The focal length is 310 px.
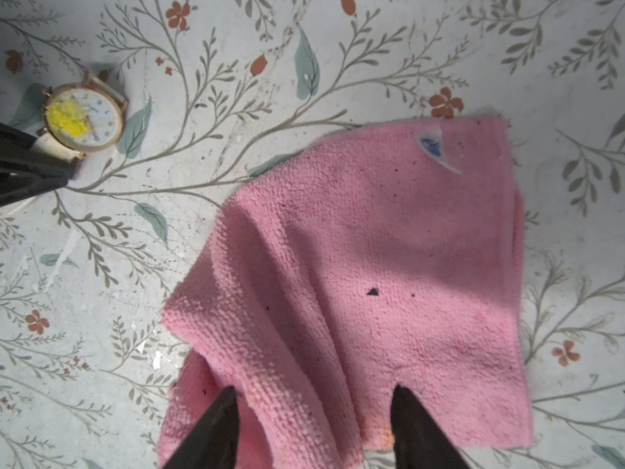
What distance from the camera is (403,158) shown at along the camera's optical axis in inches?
5.75

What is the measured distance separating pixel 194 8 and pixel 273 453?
194 millimetres

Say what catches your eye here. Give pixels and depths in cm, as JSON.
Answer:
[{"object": "floral table", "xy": [417, 30], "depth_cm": 14.2}, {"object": "gold watch", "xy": [83, 116], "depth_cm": 15.5}]

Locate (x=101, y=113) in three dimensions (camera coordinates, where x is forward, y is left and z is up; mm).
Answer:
(158, 107, 57)

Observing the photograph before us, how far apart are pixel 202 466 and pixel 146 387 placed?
13.9 cm

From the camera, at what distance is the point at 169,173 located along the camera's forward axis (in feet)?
0.543

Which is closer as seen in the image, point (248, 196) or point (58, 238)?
point (248, 196)

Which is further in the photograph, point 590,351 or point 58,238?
point 58,238

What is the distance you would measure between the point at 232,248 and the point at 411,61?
0.387ft

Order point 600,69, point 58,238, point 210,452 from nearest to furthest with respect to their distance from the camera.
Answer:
1. point 210,452
2. point 600,69
3. point 58,238

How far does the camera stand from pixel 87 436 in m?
0.190

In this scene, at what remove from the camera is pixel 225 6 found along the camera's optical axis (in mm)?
152

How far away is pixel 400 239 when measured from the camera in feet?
0.490

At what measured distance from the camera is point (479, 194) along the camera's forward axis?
14.0cm

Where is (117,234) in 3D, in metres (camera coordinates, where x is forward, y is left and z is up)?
(0.173, 0.108, 0.000)

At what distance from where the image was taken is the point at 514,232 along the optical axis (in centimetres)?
14.1

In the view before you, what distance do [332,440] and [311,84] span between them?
0.488 ft

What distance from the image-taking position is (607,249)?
0.464 ft
